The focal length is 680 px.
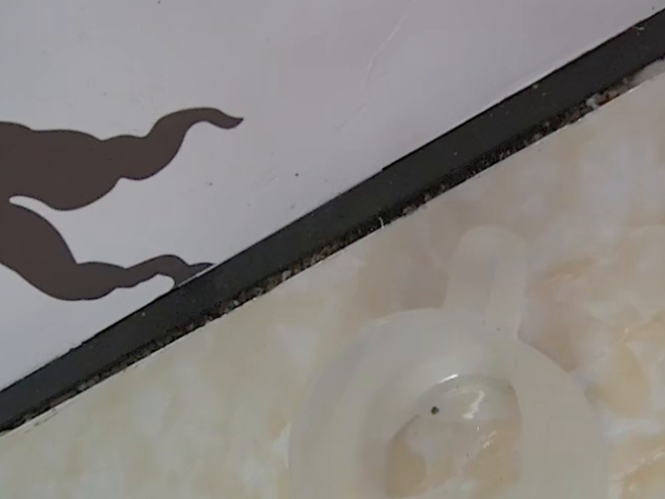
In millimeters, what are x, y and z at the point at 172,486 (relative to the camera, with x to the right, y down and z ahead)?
(-74, 107, 323)

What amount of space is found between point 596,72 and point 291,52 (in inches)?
5.60

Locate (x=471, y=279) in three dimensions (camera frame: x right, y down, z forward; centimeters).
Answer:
(6.2, 1.3, 29.2)

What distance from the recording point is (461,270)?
0.971 ft

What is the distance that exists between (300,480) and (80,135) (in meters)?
0.169

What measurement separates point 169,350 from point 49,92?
12.2 centimetres

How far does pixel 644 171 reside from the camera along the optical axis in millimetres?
277

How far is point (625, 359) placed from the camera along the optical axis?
0.821 feet

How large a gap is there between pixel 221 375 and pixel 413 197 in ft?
0.407

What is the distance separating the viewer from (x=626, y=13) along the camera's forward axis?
1.056 feet

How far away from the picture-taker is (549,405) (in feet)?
0.830

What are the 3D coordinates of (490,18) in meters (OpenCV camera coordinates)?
(0.074, -0.096, 0.316)

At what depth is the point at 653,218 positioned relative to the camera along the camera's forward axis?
26.7 centimetres

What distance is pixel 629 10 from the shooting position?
1.054ft

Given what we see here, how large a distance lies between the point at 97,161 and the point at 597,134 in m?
0.223

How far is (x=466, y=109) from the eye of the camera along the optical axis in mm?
345

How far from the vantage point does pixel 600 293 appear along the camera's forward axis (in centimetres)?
26.5

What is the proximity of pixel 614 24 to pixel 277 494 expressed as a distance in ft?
0.852
